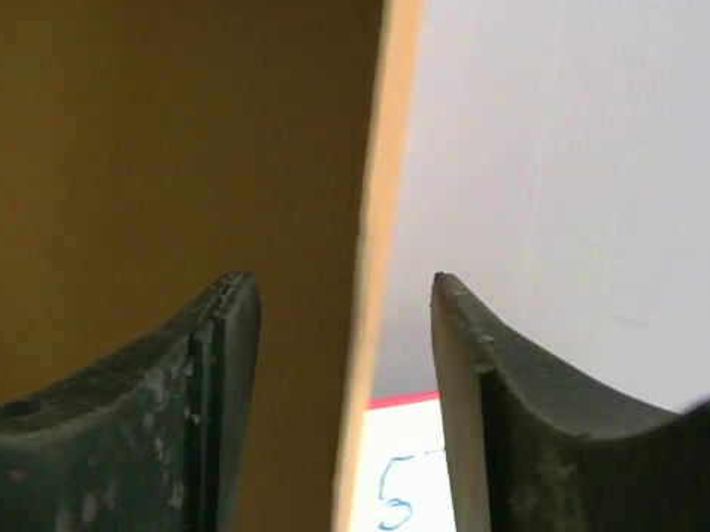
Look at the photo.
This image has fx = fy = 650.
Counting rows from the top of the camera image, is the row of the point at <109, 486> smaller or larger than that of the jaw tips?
Larger.

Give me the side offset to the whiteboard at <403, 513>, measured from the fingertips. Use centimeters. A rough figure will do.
3 cm to the right.

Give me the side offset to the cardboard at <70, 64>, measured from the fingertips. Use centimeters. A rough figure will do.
10 cm to the left.

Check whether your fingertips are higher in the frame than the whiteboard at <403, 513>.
Yes.

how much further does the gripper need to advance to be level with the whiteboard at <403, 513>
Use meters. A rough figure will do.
0.06 m.

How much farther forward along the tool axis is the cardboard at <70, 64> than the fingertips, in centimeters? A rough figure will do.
11 cm.

